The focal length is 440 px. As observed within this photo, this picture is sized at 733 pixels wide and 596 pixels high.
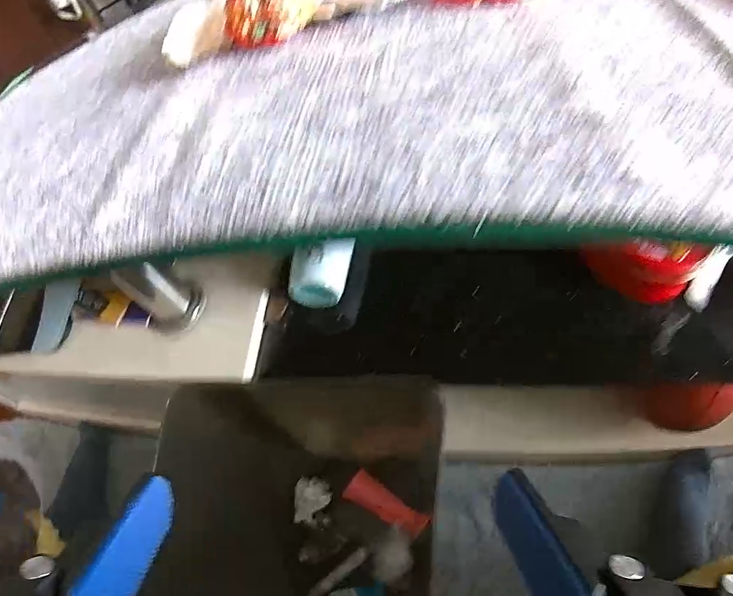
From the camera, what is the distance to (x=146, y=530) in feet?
0.272

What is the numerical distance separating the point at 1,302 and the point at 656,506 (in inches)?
30.63

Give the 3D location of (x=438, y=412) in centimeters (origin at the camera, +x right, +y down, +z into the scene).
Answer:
(4.1, 6.4, 24.3)

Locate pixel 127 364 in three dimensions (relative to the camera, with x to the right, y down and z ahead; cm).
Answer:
(-19.4, 5.0, 32.0)

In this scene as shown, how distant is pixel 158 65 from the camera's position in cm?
25.0

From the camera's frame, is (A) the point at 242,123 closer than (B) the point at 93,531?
No

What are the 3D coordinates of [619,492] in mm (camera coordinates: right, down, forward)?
(268, 189, 371)

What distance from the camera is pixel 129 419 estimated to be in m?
0.483

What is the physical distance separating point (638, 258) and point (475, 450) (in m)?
0.242

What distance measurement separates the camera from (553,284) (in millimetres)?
297

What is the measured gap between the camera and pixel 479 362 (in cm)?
27.8

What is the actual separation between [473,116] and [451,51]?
0.179 feet

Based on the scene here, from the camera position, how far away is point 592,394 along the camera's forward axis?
1.221 feet

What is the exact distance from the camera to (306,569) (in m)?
0.366

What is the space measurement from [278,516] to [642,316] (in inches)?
14.91

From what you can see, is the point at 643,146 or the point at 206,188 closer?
the point at 643,146

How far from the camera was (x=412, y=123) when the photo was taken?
0.470 feet

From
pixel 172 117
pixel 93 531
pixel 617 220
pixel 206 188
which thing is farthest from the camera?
pixel 172 117

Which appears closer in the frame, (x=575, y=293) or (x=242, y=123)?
(x=242, y=123)

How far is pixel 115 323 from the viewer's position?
34.0 centimetres

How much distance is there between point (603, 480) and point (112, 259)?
0.463 m

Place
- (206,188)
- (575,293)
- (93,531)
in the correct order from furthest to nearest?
(575,293) > (206,188) > (93,531)

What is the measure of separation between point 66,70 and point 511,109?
1.583 feet
